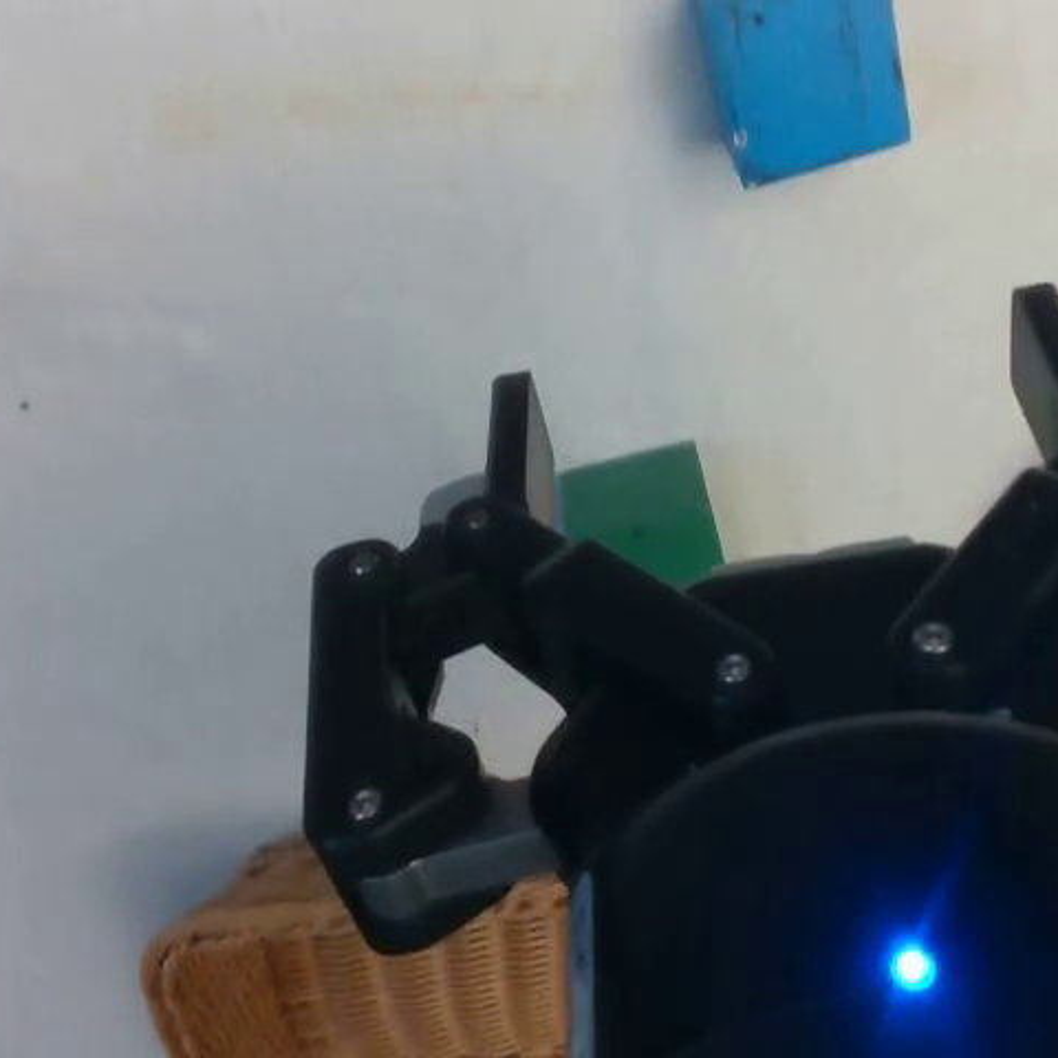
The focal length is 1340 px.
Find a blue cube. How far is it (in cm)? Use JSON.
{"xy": [805, 71], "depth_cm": 36.7}
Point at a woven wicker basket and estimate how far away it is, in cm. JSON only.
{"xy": [265, 970], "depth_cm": 58.7}
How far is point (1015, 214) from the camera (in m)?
0.445
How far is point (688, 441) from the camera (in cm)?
48.1
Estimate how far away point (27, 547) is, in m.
0.489
